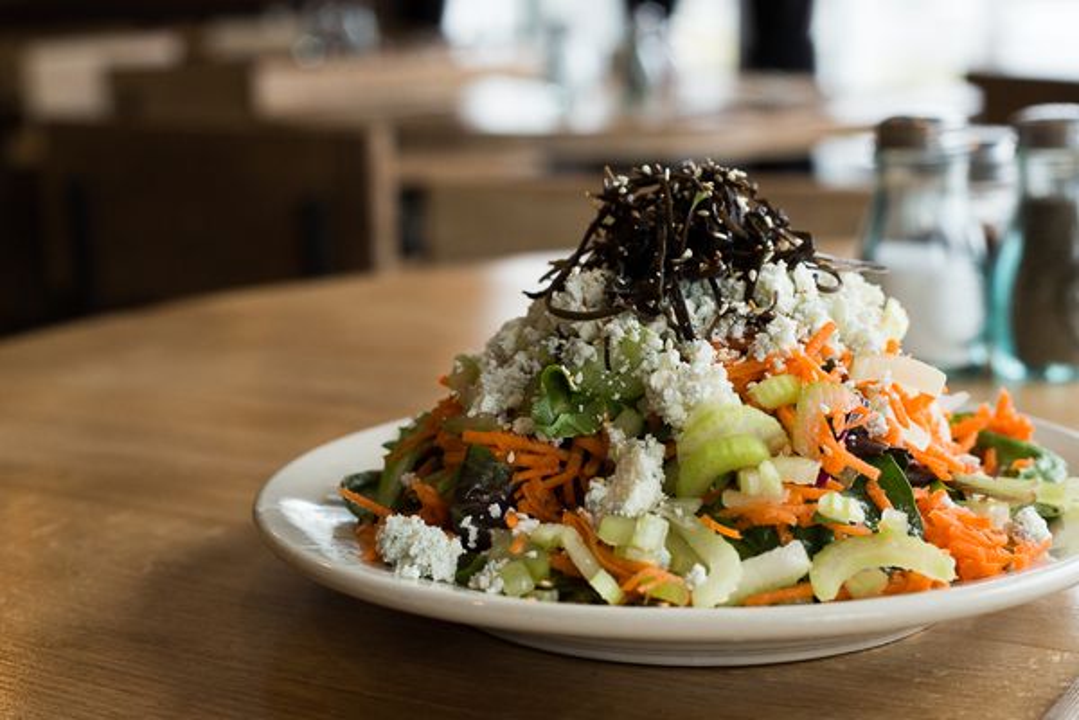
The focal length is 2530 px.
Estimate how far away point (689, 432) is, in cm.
68.2
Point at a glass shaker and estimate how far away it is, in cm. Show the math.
Location: (930, 240)
Edge pixels: (907, 117), (954, 371)
Apparent span = sqrt((954 - 907)^2 + (371 - 117)^2) = 258 px
True span: about 10.3 cm
Distance = focal length * true span / apparent span = 2530 * 10.3 / 258 = 101.0 cm
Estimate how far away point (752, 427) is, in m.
0.69
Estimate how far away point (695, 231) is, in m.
0.73
